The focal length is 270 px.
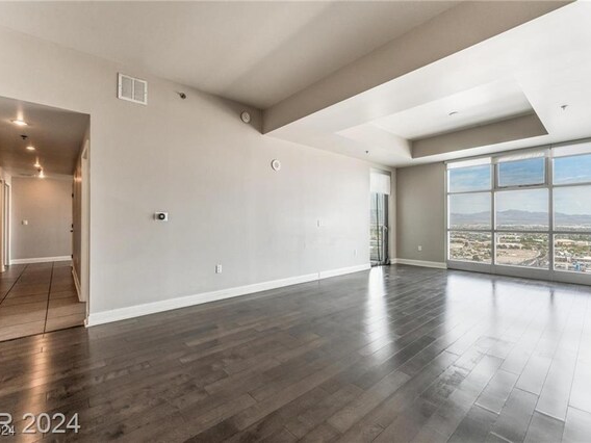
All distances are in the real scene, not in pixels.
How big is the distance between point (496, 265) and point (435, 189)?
2298mm

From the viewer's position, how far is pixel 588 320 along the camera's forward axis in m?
3.43

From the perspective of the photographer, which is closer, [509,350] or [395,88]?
[509,350]

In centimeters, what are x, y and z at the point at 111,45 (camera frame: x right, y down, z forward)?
(-202, -193, 291)

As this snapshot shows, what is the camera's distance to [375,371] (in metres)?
2.23

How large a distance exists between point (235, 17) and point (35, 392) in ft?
11.4

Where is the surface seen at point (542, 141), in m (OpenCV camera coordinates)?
(4.91, -1.58, 5.50)

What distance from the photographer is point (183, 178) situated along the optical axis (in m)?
3.85

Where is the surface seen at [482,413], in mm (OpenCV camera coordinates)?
(1201, 1239, 1771)

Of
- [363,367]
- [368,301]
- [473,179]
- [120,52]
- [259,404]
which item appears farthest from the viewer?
[473,179]

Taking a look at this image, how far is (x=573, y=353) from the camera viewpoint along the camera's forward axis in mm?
2617

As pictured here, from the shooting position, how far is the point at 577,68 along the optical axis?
9.41 ft

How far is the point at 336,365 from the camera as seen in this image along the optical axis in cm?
232

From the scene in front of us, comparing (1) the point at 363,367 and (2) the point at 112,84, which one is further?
(2) the point at 112,84

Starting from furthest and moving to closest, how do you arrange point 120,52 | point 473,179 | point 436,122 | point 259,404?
point 473,179 > point 436,122 > point 120,52 > point 259,404

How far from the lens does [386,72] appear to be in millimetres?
2960

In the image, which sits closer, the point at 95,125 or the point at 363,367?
the point at 363,367

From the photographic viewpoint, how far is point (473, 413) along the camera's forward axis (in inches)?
69.6

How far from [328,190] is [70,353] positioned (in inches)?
196

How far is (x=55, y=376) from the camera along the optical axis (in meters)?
2.09

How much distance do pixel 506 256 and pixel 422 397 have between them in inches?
232

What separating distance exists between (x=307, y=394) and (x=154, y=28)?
359cm

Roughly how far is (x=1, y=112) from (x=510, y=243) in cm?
902
